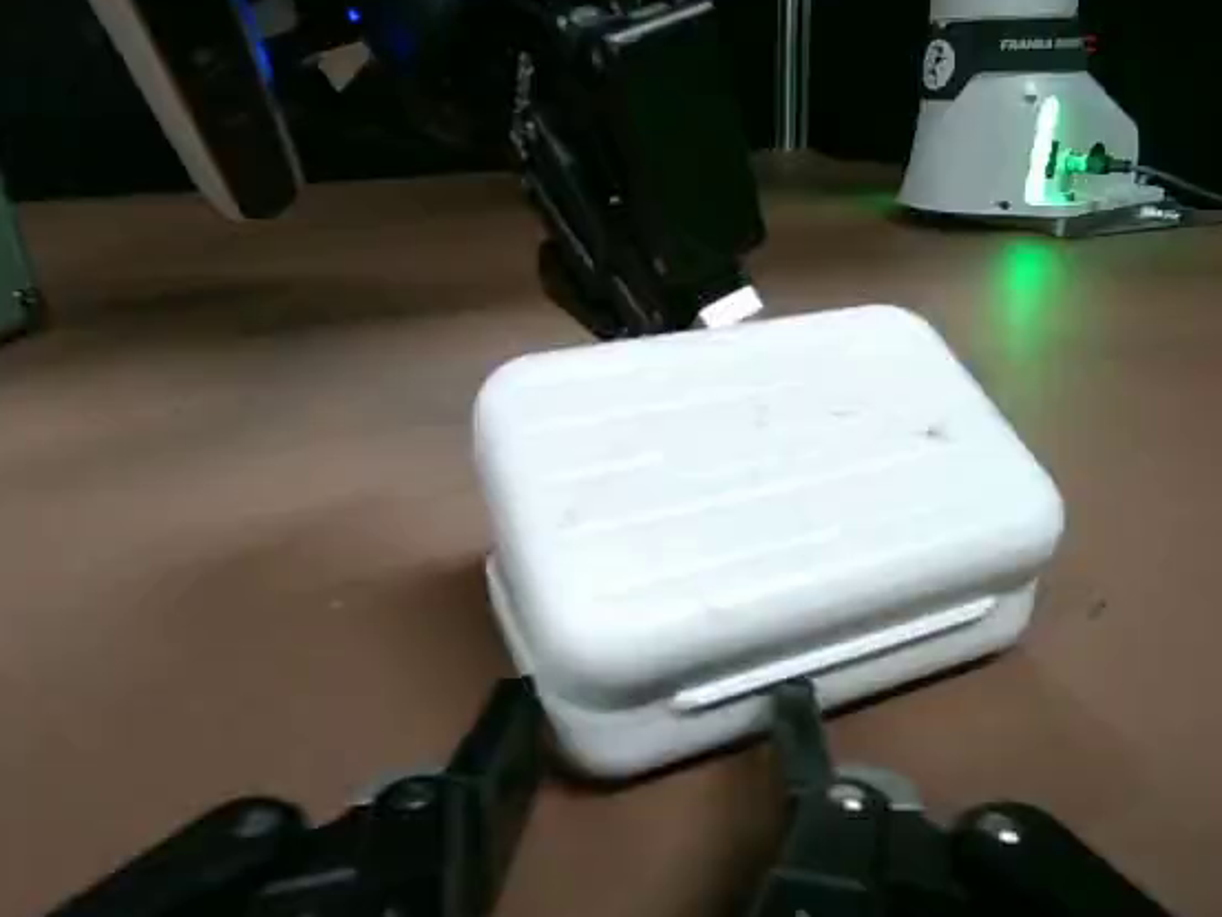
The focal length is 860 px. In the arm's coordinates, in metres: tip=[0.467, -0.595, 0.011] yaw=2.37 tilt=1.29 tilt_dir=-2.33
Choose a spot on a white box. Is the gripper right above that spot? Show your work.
White box: pixel (739, 509)
Going straight down, the gripper lands at: (656, 721)
Gap right in the picture ≈ 0.016 m
Gap up in the picture ≈ 0.015 m
Picture right, in the arm's axes = (cos(yaw), sin(yaw)) = (cos(2.37), sin(2.37)) = (-0.717, 0.697)
Picture up, in the arm's axes = (-sin(yaw), cos(yaw)) = (-0.697, -0.717)
Move = gap right × picture right + gap up × picture up = 0.016 × (-0.717, 0.697) + 0.015 × (-0.697, -0.717) = (-0.022, 0.000) m
New position = tip + move = (0.467, -0.595) + (-0.022, 0.000) = (0.445, -0.595) m
Length of the move = √((-0.022)² + 0.000²) = 0.022 m
Lined up (within 0.02 m)? 0.022 ≥ 0.02, so no
